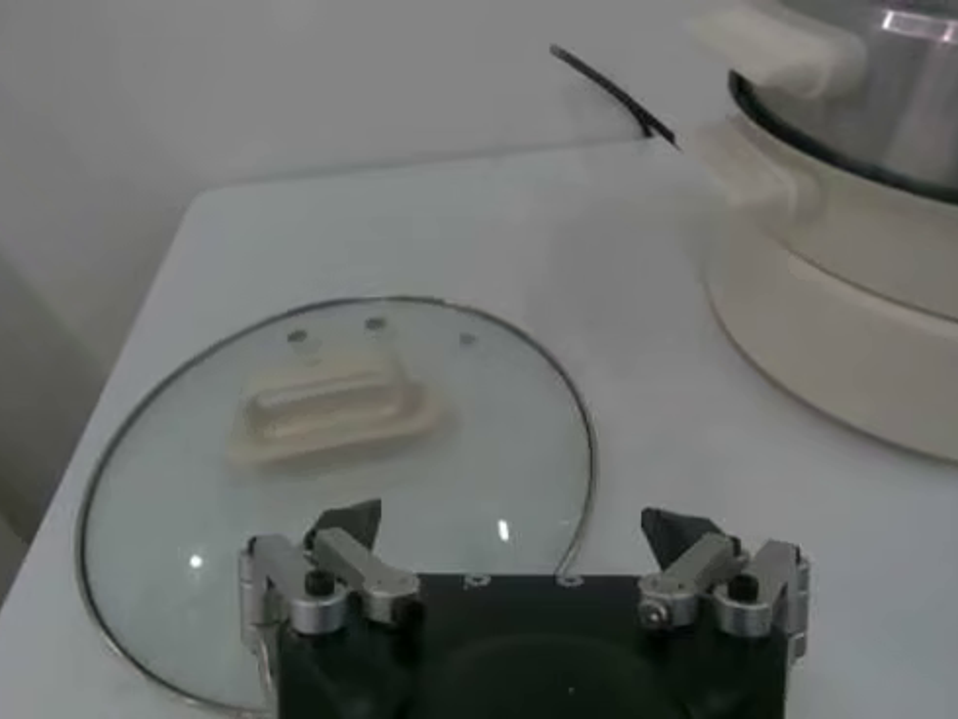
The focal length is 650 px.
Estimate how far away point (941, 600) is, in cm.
28.5
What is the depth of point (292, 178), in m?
0.623
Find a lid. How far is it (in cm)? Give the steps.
Location: (393, 401)
Endpoints: (85, 596), (564, 374)
Size in the image = √((564 − 85)² + (596 − 374)²) = 528 px
Actual size ≈ 27.5 cm
Distance from the camera = focal length × actual size / size in the image = 650 × 27.5 / 528 = 33.9 cm
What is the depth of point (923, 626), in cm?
27.8
